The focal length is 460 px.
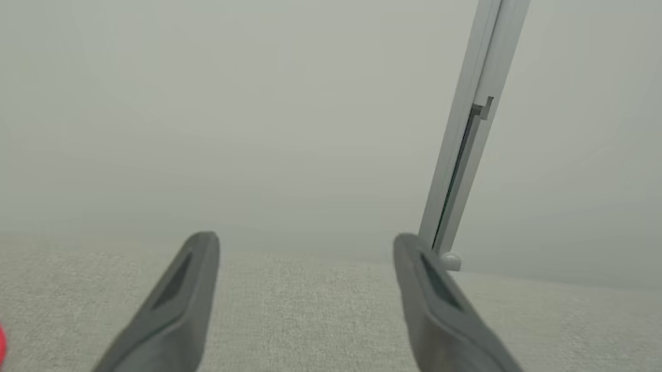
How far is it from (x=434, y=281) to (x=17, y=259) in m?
0.406

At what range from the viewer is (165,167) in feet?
2.269

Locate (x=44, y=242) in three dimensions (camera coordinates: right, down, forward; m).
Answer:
(-0.267, 0.053, 0.411)

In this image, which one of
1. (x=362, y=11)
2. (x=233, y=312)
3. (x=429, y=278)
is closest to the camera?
(x=429, y=278)

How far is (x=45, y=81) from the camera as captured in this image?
2.103ft

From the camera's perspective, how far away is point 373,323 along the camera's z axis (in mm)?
345

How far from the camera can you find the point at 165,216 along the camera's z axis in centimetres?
71.8

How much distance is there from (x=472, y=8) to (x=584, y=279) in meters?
0.501

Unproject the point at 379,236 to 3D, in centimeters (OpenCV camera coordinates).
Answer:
(7.8, 8.3, 74.5)

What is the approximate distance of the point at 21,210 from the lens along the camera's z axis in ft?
2.320

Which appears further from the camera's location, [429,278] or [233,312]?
[233,312]

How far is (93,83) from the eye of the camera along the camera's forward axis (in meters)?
0.645

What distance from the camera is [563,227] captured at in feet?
2.498

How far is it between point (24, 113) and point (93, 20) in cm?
17.6

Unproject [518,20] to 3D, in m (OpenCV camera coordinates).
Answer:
(0.256, -0.227, 0.644)

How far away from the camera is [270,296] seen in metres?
0.363

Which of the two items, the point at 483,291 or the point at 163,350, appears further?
the point at 483,291

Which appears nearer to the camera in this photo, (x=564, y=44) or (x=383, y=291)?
(x=383, y=291)

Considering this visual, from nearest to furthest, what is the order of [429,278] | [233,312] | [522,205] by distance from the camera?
[429,278], [233,312], [522,205]

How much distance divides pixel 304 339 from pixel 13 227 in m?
0.640

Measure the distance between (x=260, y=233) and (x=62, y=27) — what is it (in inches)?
15.88

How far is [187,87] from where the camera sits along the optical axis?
0.652m

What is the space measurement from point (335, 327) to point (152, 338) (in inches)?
10.93
